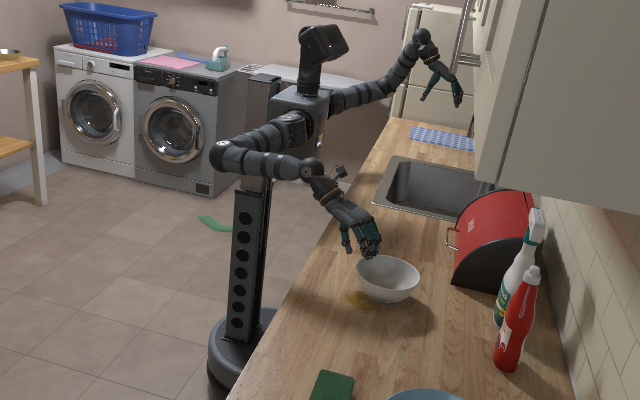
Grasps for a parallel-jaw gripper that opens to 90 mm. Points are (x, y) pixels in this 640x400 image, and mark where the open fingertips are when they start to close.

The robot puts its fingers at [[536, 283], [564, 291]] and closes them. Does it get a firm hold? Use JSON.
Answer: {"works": false, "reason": "finger_hits_object"}

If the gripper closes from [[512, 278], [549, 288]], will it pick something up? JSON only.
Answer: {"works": true}

